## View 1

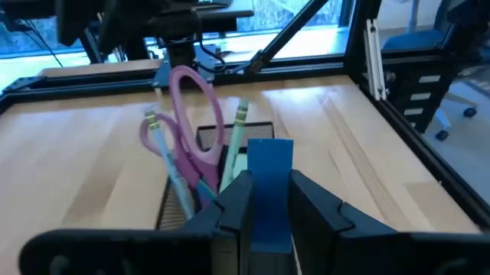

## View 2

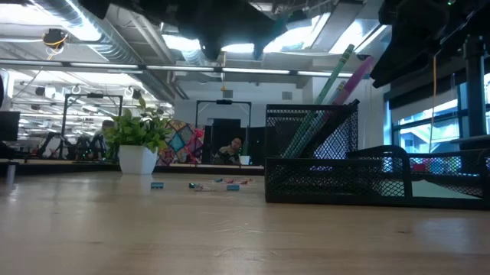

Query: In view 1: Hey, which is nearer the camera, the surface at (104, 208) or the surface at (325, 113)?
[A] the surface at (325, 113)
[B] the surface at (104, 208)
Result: [B]
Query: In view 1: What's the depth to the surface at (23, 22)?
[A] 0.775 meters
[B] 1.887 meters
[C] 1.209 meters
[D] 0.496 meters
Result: [A]
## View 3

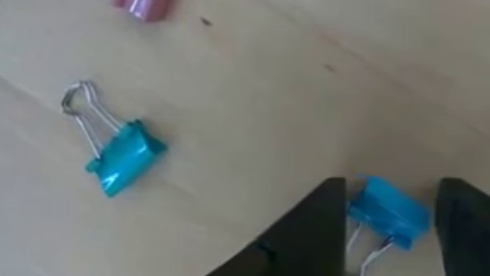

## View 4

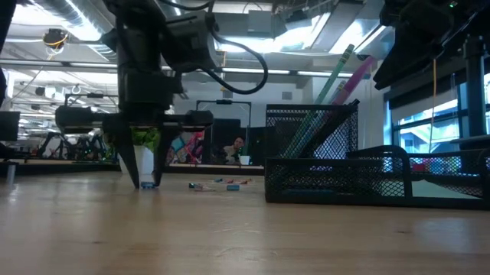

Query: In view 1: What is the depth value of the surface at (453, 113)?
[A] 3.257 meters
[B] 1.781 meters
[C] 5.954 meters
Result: [B]
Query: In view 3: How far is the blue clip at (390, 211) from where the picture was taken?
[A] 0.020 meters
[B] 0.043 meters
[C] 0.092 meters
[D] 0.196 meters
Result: [C]
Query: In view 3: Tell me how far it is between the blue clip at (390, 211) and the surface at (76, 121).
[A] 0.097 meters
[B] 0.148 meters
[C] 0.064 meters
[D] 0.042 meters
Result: [C]
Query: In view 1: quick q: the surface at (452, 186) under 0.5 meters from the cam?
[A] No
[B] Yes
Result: [B]
